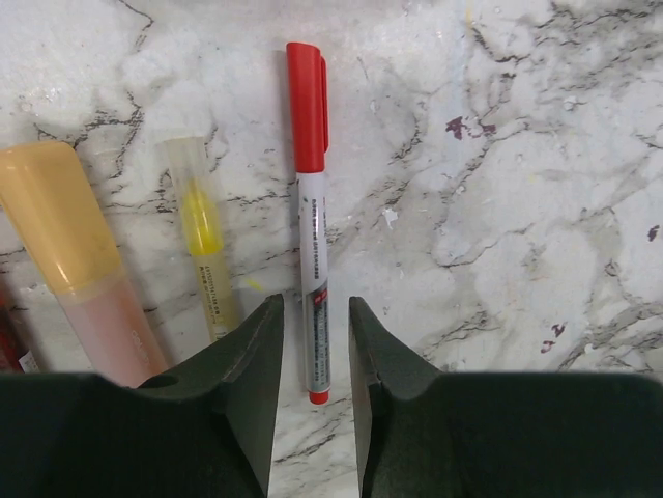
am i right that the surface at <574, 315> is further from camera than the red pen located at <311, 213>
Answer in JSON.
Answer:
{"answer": true}
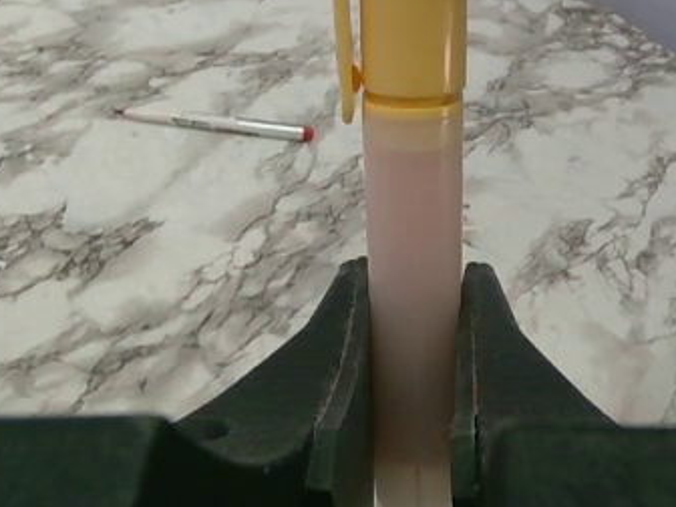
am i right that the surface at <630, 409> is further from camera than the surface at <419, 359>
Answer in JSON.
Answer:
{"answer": true}
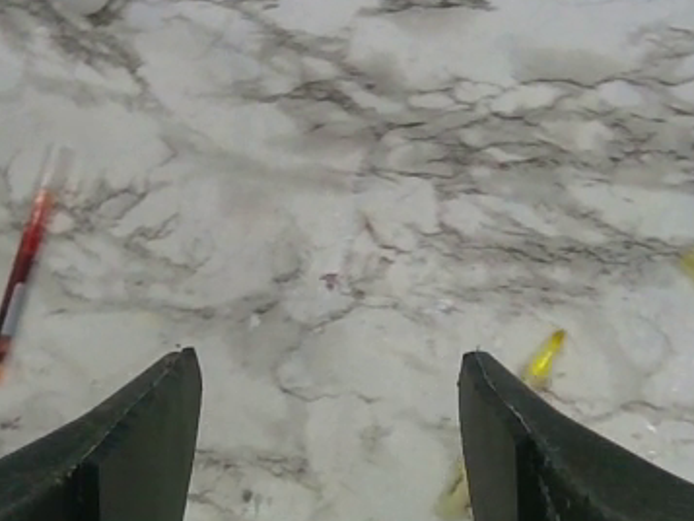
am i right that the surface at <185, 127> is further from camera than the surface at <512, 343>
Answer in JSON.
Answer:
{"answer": true}
